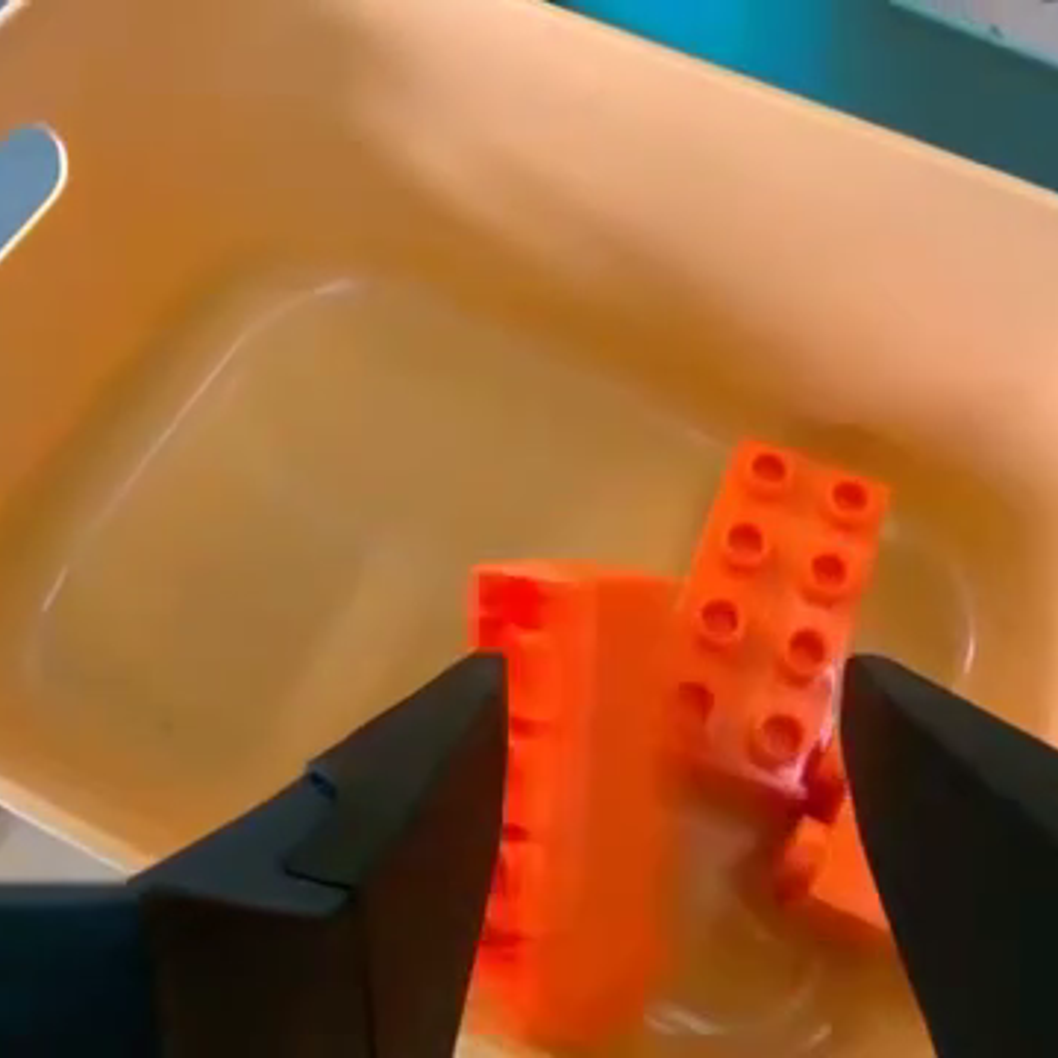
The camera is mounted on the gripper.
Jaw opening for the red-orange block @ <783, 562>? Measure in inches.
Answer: approximately 1.2 in
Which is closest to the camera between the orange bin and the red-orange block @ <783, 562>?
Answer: the red-orange block
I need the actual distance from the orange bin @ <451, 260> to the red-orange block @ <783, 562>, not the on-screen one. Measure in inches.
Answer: approximately 3.8 in
